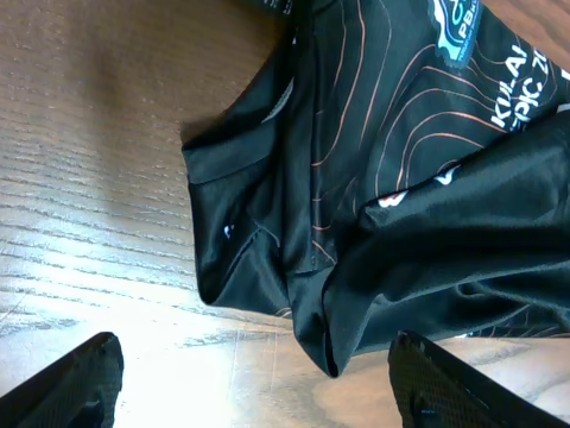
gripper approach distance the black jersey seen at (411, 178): 11.8 centimetres.
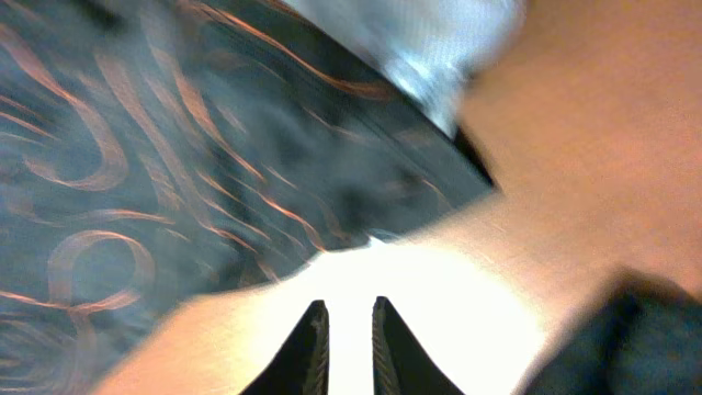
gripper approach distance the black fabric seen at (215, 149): 10.2 centimetres.
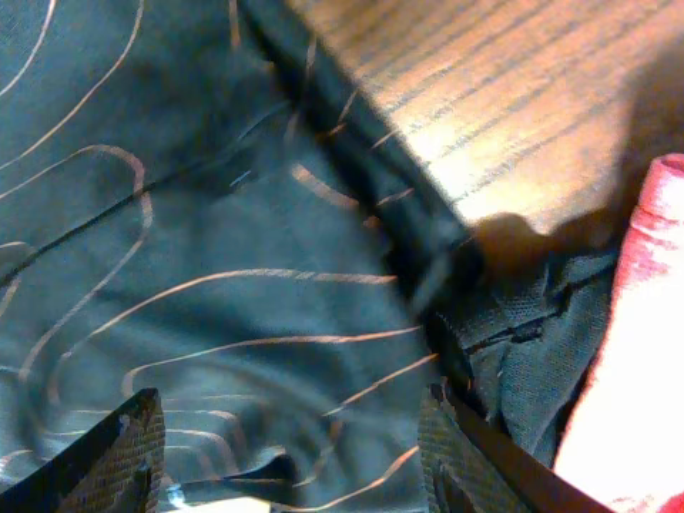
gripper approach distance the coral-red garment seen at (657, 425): 4.1 centimetres.
